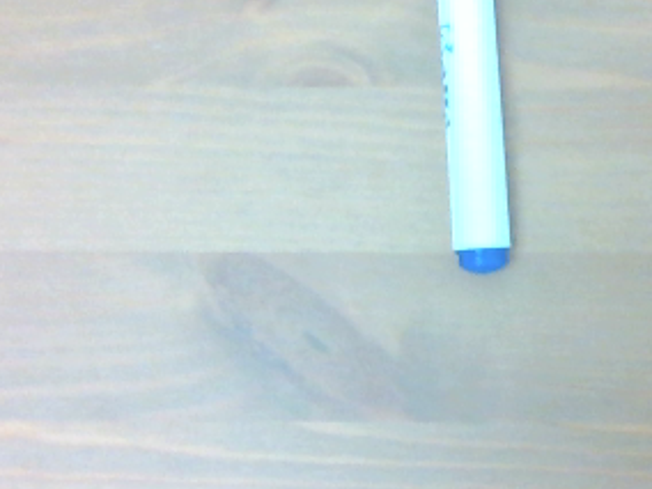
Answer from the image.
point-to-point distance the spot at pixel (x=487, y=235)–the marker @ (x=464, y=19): 5.8 cm
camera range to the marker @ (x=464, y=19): 36.7 cm
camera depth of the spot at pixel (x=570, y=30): 37.8 cm
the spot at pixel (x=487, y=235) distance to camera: 36.3 cm
